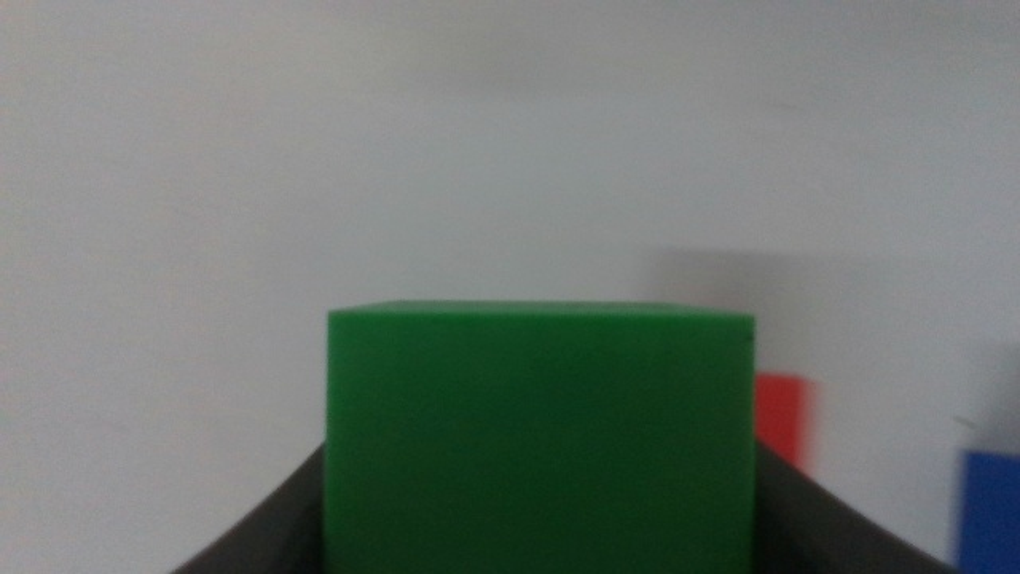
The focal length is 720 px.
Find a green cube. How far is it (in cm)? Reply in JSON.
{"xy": [539, 439], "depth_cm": 8.9}
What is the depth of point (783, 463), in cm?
9.6
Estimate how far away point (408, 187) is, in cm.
27.4
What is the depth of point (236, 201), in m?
0.26
